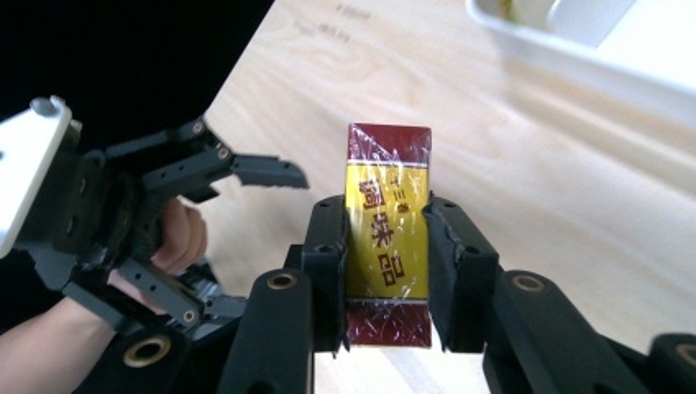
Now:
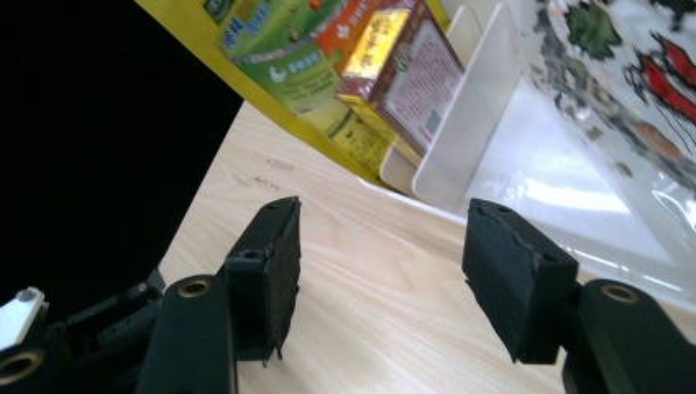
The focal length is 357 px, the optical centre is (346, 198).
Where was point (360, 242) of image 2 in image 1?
[442, 101]
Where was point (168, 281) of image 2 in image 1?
[213, 129]
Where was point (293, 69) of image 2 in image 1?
out of view
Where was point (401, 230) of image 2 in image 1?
[496, 92]
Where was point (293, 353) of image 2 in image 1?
hidden
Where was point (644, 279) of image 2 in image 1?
out of view
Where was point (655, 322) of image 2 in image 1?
on the gripper
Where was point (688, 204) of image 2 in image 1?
out of view
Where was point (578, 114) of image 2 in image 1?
out of view
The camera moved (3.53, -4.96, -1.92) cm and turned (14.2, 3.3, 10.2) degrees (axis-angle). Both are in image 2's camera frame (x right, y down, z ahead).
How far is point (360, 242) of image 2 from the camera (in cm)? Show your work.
Match in image 1: (442, 101)
Lens distortion: small
With the camera's turn undone = (442, 101) rotated by (-14.2, -3.3, -10.2) degrees = (407, 179)
Disparity in y = 179 - 242 = -63 px
Pixels from centre = 179 - 198 = -19 px
Depth = (focal length * move down - pixels from centre * move ahead) / disparity = (357 * (-4.96) - (-19) * (-1.92)) / (-63) = (-1770.72 - 36.48) / (-63) = -1807.2 / (-63) = 28.7 cm
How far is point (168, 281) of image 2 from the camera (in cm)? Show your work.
Match in image 1: (213, 129)
Lens distortion: small
With the camera's turn undone = (213, 129) rotated by (-14.2, -3.3, -10.2) degrees = (188, 244)
Disparity in y = 244 - 281 = -37 px
Pixels from centre = 244 - 198 = 46 px
Depth = (focal length * move down - pixels from centre * move ahead) / disparity = (357 * (-4.96) - 46 * (-1.92)) / (-37) = (-1770.72 - (-88.32)) / (-37) = -1682.4 / (-37) = 45.5 cm
